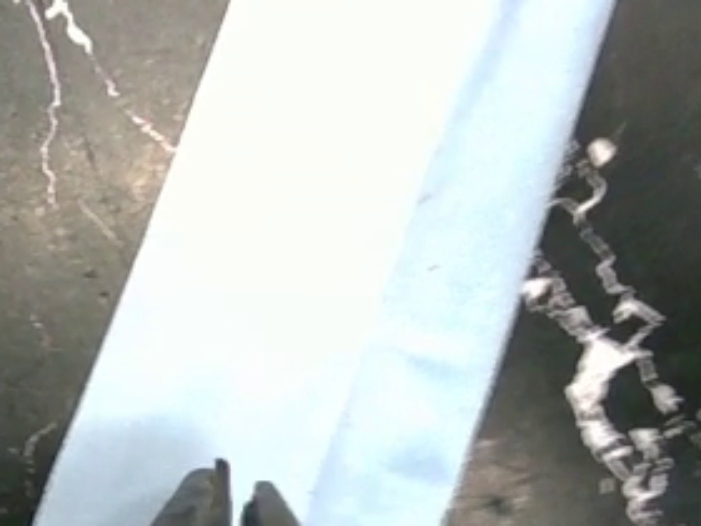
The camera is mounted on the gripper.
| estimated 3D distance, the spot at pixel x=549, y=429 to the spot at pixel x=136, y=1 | 10.5 cm |
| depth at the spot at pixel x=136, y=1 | 17.1 cm |
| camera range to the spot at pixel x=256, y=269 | 17.1 cm |
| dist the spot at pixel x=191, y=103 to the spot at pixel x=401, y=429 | 6.7 cm |
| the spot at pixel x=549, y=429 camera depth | 18.2 cm |
